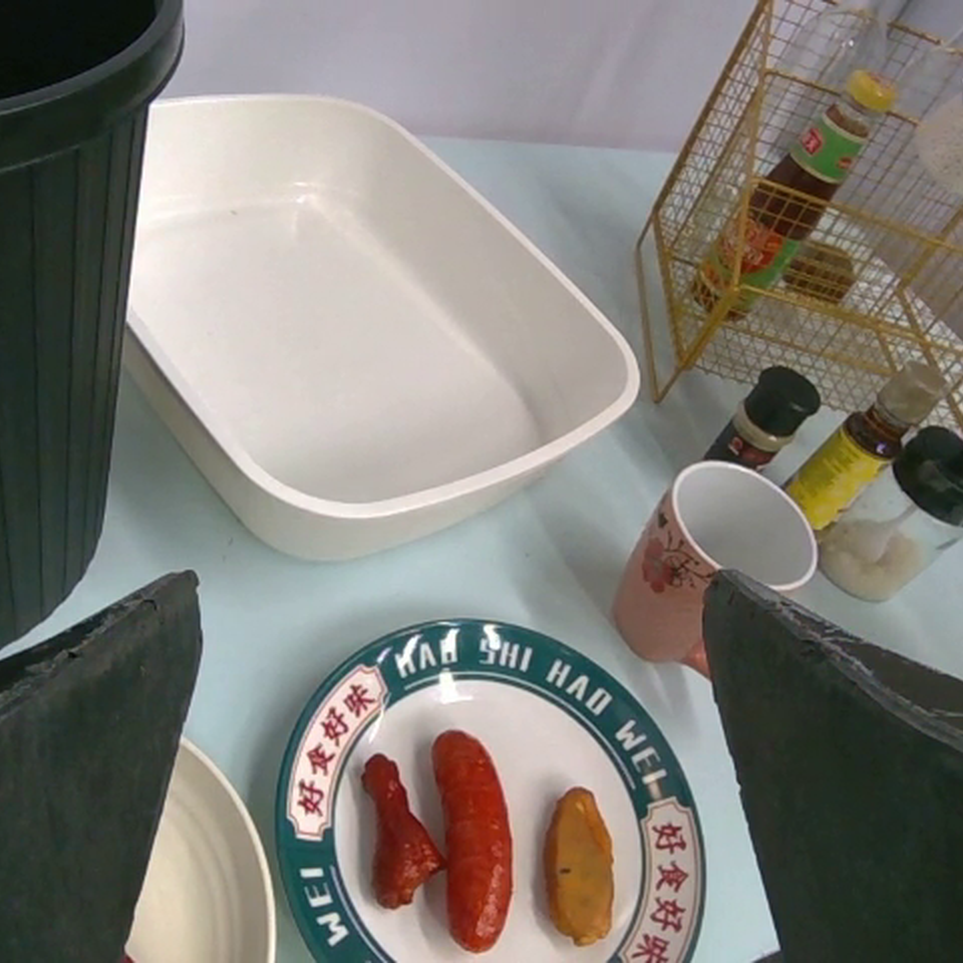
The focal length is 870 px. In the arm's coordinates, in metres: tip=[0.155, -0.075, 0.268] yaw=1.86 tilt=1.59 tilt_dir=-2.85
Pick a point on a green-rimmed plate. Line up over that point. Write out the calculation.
Green-rimmed plate: pixel (480, 677)
Spot straight below the gripper: (275, 958)
Offset right in the picture ~ 0.086 m
Offset up in the picture ~ 0.133 m
Picture right, in the arm's axes = (cos(yaw), sin(yaw)) = (cos(1.86), sin(1.86)) = (-0.285, 0.958)
Picture up, in the arm's axes = (-sin(yaw), cos(yaw)) = (-0.958, -0.285)
Move = offset right * picture right + offset up * picture up = 0.086 * (-0.285, 0.958) + 0.133 * (-0.958, -0.285) = (-0.152, 0.044) m
Target = tip + move = (0.155, -0.075) + (-0.152, 0.044) = (0.003, -0.031) m
Distance to move = sqrt((-0.152)**2 + 0.044**2) = 0.158 m
Lined up before the move (within 0.02 m)? 0.158 >= 0.02, so no
